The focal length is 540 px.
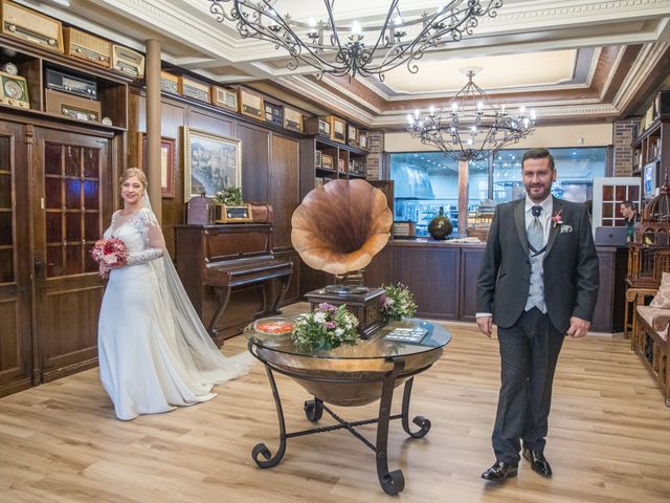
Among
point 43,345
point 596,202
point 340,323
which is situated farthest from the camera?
point 596,202

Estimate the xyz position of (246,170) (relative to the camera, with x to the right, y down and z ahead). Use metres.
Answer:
(-1.04, -0.95, 6.33)

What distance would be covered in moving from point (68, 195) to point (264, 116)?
2.91m

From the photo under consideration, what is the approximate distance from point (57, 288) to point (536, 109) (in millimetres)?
7024

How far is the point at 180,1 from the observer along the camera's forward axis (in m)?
4.01

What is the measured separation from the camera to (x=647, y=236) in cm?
479

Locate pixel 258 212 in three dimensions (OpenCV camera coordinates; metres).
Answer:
(-0.83, -0.42, 5.77)

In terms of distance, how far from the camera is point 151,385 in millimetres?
3334

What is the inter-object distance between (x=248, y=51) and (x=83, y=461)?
11.9 feet

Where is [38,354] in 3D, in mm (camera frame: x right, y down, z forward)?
(-2113, 734, 3832)

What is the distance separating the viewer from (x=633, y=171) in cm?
789

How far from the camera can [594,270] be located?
7.61ft

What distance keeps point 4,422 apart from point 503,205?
9.93 feet

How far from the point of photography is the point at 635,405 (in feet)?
11.4

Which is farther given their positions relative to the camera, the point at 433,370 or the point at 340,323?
the point at 433,370

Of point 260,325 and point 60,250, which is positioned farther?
point 60,250

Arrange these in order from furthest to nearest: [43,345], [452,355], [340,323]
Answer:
[452,355]
[43,345]
[340,323]

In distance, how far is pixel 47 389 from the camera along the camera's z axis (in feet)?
12.3

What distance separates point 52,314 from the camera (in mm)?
3953

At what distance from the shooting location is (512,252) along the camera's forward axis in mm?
2414

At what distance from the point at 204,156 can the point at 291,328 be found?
3.36 metres

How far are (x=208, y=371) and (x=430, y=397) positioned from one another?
5.34 ft

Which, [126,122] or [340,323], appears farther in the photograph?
[126,122]
